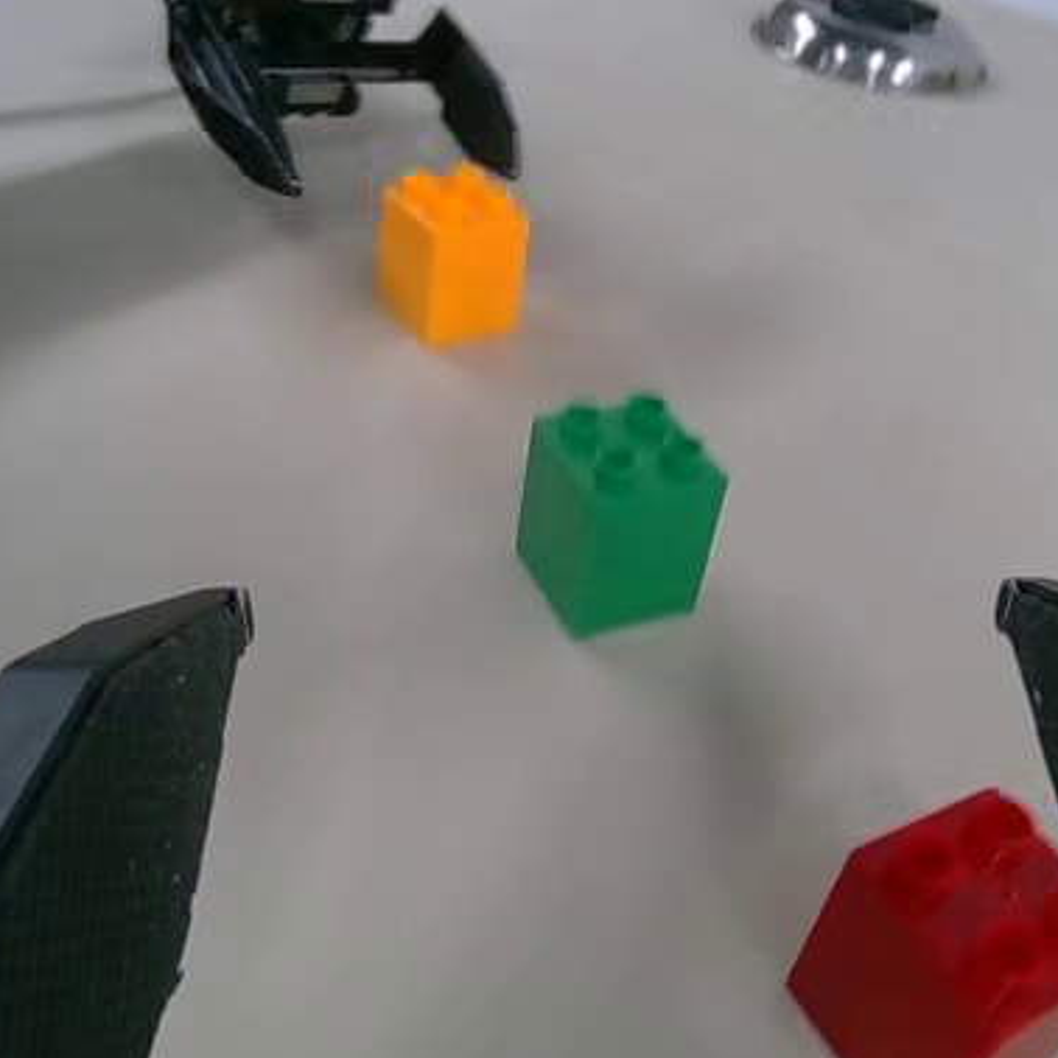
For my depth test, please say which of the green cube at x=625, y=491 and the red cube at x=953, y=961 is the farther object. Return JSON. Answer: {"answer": "green cube"}
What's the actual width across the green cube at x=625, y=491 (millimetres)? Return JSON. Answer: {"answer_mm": 43}
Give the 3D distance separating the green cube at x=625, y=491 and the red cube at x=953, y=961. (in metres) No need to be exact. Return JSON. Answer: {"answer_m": 0.10}
